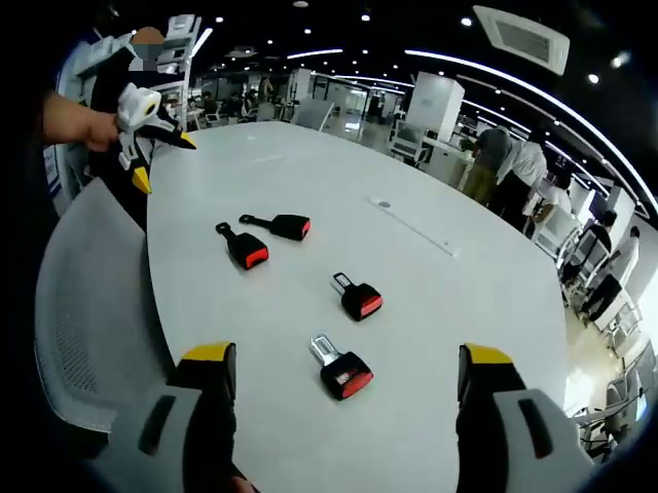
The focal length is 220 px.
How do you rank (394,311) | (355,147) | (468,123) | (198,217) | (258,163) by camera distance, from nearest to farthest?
(394,311) → (198,217) → (258,163) → (355,147) → (468,123)

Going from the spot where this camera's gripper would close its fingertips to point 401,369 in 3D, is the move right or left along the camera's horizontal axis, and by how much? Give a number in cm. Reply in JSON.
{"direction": "right", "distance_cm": 8.5}

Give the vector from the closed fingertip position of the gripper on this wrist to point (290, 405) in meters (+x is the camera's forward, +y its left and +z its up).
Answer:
(0.074, 0.056, -0.114)

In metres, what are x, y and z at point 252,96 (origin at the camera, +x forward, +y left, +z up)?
(4.708, 2.395, 4.431)

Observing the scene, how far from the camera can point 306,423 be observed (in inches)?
7.29

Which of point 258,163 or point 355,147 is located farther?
point 355,147

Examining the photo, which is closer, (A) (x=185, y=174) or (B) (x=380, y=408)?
(B) (x=380, y=408)

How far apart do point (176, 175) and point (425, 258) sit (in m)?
0.84

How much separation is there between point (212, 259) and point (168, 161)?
0.77 m

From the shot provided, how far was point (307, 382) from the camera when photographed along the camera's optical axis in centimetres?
22.6

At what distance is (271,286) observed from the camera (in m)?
0.33

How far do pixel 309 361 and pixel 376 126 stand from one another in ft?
19.86

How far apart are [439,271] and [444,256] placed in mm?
74

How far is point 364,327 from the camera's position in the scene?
0.993 feet

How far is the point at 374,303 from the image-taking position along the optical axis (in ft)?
1.01

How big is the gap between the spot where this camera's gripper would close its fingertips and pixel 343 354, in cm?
13.7

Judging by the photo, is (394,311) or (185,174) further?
(185,174)

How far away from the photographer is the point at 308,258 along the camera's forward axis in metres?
0.40

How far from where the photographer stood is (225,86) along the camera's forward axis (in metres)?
4.14

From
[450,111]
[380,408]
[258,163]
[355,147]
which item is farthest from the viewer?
[450,111]

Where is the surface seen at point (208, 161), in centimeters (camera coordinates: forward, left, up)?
(72.1, 52.1, 36.4)

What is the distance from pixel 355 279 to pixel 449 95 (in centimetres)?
554.3

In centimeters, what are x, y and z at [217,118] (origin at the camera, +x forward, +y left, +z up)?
(406.5, 294.7, 329.0)

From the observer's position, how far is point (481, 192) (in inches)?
84.88

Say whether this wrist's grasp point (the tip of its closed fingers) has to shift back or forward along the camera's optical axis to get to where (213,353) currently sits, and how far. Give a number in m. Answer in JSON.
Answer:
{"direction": "back", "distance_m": 0.035}

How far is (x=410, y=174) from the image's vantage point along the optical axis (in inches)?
38.35

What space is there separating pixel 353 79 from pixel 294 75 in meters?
2.16
